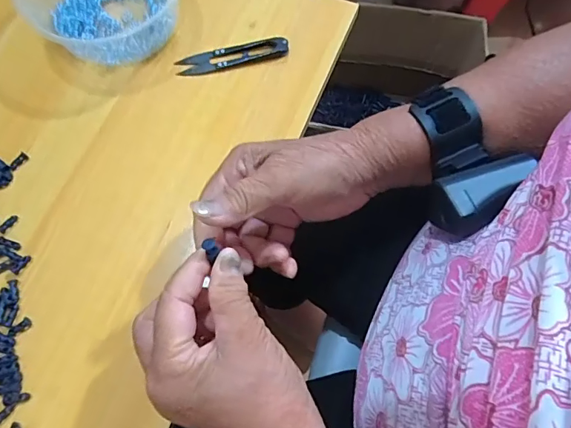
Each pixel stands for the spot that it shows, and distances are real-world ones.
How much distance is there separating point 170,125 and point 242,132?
0.214 feet

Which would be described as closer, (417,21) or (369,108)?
(417,21)

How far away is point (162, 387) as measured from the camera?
0.768ft

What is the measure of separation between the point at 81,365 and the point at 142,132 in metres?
0.196

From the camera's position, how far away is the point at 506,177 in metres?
0.277

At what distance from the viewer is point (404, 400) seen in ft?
0.826

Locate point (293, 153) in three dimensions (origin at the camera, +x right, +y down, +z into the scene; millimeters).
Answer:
(5, -37, 274)

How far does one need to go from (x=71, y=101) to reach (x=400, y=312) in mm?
332

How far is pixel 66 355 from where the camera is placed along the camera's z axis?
32.7 cm

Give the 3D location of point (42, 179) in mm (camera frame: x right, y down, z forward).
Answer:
(-204, -29, 378)

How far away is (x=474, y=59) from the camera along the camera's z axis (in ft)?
2.693

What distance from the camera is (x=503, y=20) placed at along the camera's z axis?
100.6 centimetres

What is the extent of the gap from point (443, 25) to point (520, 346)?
72.8 cm

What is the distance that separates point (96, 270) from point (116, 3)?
0.265 m

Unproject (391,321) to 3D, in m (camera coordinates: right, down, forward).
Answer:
(0.068, 0.069, 0.292)

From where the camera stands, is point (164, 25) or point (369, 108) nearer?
point (164, 25)

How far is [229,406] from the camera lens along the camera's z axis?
0.742 feet

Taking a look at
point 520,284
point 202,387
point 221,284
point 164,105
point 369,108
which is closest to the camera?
point 520,284

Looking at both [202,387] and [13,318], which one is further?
[13,318]

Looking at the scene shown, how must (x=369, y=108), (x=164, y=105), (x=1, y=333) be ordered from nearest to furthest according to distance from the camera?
(x=1, y=333) → (x=164, y=105) → (x=369, y=108)

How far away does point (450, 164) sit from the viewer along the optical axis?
0.942 feet

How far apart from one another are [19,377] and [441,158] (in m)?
0.328

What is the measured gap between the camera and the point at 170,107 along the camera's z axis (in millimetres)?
408
